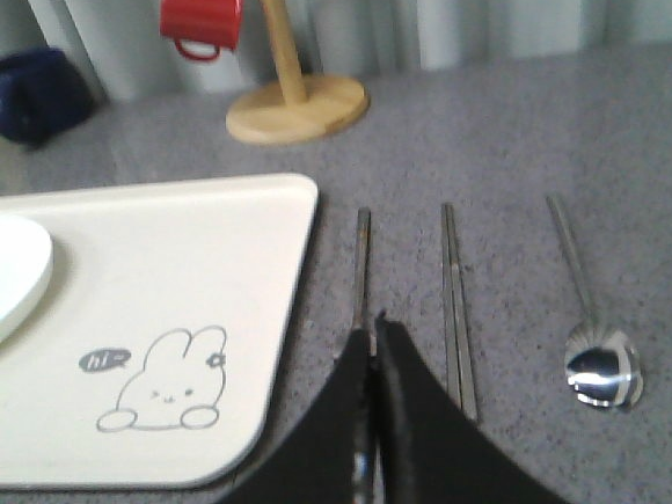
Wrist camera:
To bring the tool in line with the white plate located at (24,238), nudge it left.
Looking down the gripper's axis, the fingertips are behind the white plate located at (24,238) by 0.316 m.
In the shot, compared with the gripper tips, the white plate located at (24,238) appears higher.
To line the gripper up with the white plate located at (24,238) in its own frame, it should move 0.274 m left and 0.106 m down.
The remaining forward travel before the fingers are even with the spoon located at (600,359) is 0.154 m.
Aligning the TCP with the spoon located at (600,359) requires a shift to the right.
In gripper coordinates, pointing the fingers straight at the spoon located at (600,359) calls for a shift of 0.116 m right and 0.104 m down.
